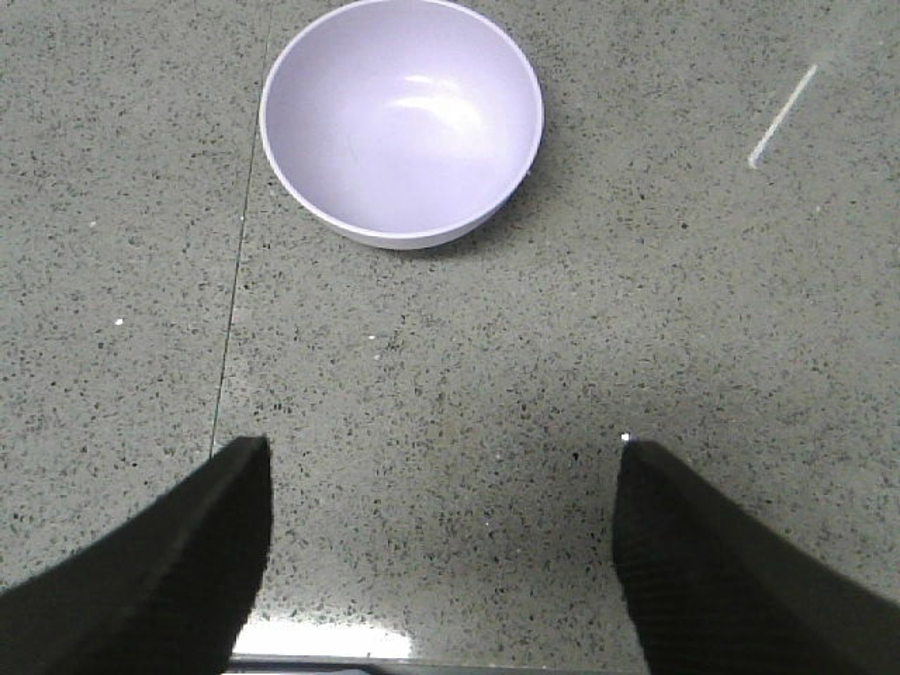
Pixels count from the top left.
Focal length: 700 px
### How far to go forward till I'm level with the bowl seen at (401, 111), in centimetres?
29.3 cm

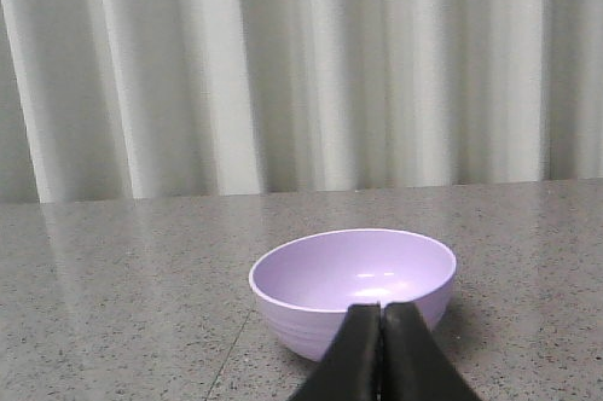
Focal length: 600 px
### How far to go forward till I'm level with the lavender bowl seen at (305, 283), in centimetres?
27.5 cm

